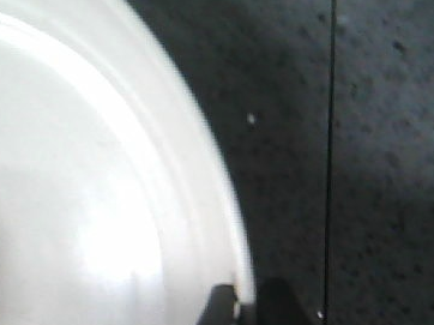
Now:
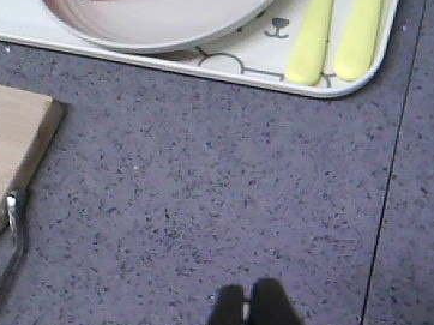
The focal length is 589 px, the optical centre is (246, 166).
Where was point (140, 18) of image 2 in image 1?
out of view
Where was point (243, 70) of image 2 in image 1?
out of view
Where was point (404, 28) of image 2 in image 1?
out of view
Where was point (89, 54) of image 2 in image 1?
out of view
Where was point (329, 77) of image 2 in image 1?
out of view
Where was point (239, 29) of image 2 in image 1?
out of view
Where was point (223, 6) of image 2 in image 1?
out of view
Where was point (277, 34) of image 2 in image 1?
out of view
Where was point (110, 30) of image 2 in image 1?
out of view
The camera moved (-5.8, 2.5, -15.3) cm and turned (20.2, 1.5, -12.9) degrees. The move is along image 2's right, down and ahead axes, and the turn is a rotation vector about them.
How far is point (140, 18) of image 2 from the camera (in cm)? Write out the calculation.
Same point in image 1: out of view, so can't triangulate
Depth ≈ 40.8 cm
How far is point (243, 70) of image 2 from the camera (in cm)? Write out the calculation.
Same point in image 1: out of view, so can't triangulate
Depth ≈ 37.6 cm
